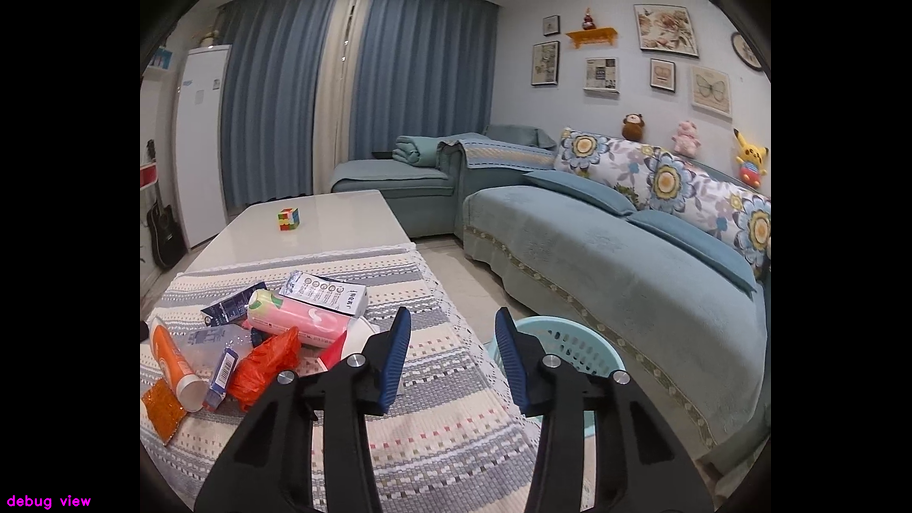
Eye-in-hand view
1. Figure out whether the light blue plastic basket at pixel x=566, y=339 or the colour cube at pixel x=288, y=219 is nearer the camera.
The light blue plastic basket sits closer.
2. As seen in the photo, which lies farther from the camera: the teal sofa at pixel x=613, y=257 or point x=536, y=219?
It would be point x=536, y=219.
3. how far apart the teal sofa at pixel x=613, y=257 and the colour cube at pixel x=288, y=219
Somewhere around 0.981 meters.
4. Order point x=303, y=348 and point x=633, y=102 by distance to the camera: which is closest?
Point x=303, y=348 is closer.
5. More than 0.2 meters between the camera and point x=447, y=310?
yes
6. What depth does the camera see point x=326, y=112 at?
Point x=326, y=112 sits about 1.659 meters away.
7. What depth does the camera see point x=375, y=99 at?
Approximately 1.828 meters.
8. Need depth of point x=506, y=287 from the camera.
1.049 meters from the camera.
